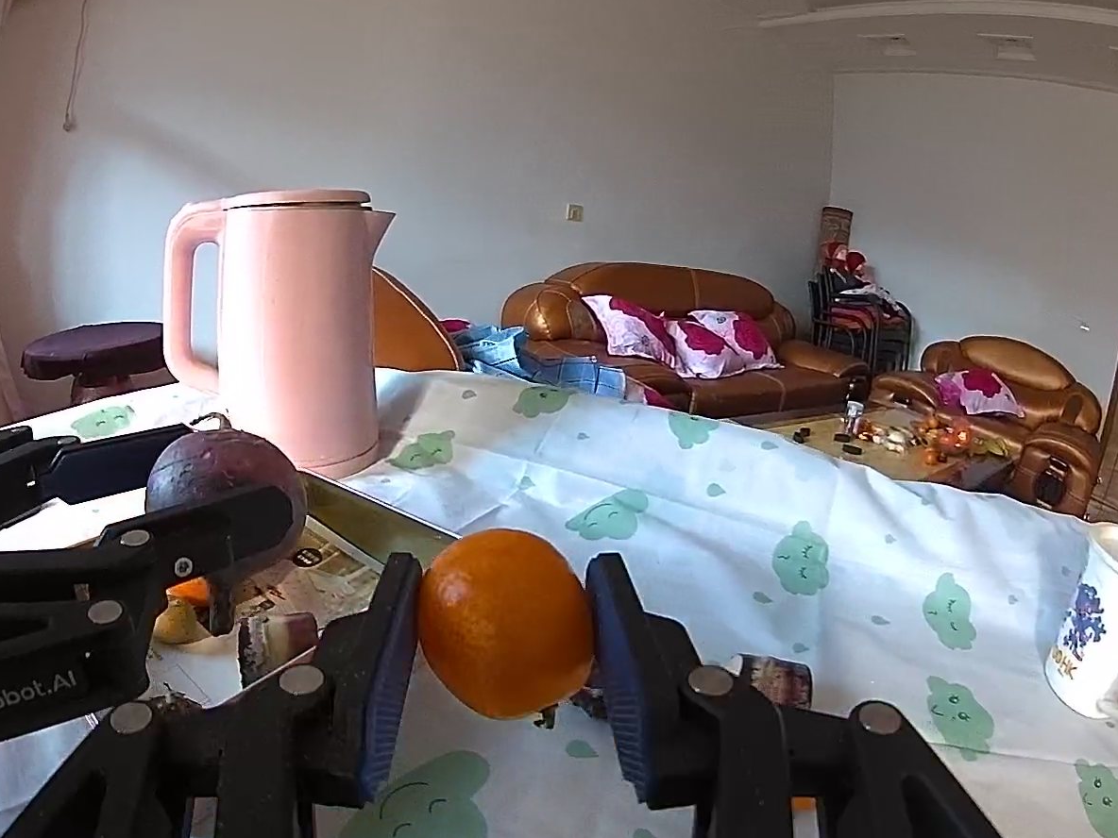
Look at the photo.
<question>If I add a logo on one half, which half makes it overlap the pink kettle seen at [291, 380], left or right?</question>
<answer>left</answer>
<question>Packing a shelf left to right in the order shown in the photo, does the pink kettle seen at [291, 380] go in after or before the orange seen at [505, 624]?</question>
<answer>before</answer>
